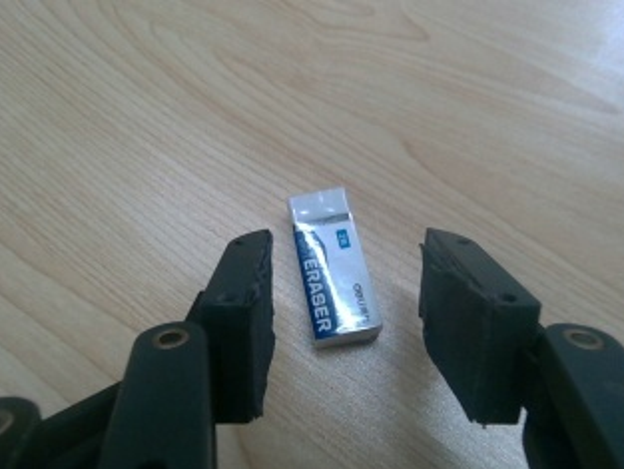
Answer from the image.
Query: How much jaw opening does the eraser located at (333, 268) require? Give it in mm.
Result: 17 mm
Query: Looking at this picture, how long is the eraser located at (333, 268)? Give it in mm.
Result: 43 mm
